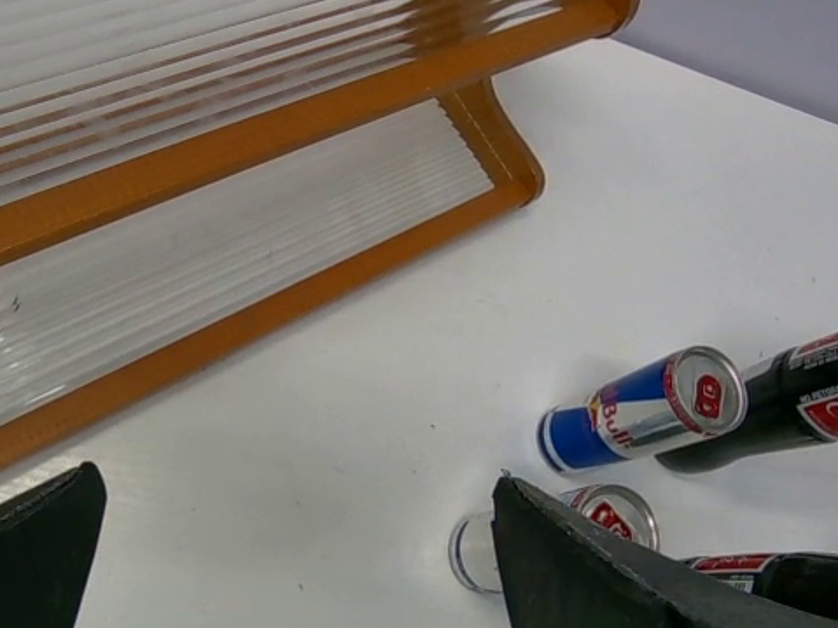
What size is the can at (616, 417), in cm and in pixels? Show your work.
Actual size: about 13.7 cm
Opposite edges: (537, 441), (740, 380)
Size in pixels = sqrt((740 - 537)^2 + (441 - 380)^2) = 212 px
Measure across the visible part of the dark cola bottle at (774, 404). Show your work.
Actual size: about 5.8 cm
Opposite edges: (764, 362), (785, 449)
Size in pixels = sqrt((785 - 764)^2 + (449 - 362)^2) = 89 px
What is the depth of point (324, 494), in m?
0.44
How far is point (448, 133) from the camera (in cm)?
54.9
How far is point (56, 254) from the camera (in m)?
0.43
